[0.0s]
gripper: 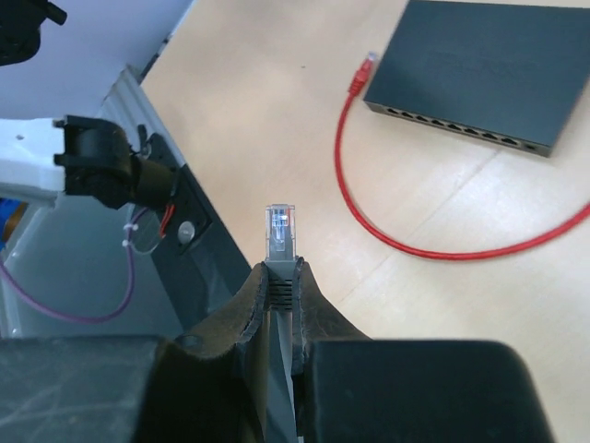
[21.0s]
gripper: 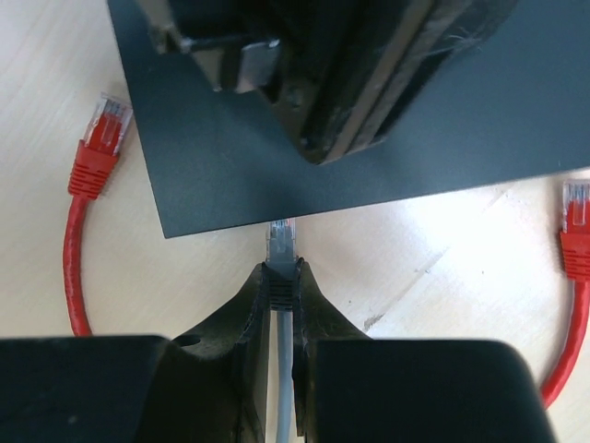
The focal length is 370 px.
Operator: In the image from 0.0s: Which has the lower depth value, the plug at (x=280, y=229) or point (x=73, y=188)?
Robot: the plug at (x=280, y=229)
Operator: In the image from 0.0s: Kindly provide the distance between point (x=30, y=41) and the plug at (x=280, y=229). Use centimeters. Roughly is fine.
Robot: 24 centimeters
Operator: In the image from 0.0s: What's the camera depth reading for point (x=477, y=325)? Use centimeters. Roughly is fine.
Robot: 27 centimeters
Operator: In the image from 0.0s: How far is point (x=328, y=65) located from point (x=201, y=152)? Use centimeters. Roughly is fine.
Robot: 20 centimeters
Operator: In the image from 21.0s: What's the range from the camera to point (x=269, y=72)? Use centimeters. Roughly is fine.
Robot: 6 centimeters
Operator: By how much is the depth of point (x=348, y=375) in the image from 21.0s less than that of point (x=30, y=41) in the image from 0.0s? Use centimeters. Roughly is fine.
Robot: 22 centimeters
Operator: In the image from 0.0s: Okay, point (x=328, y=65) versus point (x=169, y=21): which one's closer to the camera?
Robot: point (x=328, y=65)
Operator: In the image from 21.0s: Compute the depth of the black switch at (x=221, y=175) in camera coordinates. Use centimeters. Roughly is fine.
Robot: 14 centimeters
